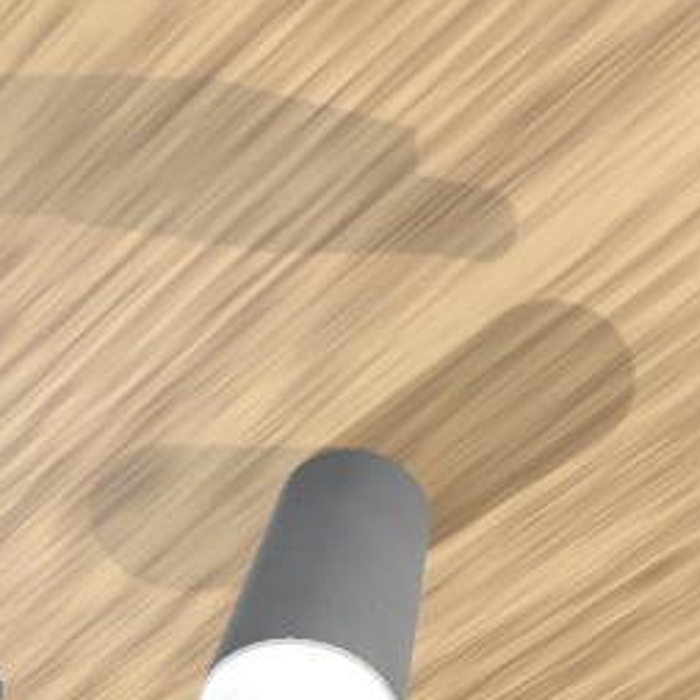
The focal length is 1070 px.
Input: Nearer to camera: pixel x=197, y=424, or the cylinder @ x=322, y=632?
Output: cylinder @ x=322, y=632
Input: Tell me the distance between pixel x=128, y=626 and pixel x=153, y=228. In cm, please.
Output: 9.9
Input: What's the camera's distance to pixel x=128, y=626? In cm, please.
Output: 26.2
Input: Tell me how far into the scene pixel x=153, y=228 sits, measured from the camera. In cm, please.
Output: 22.3
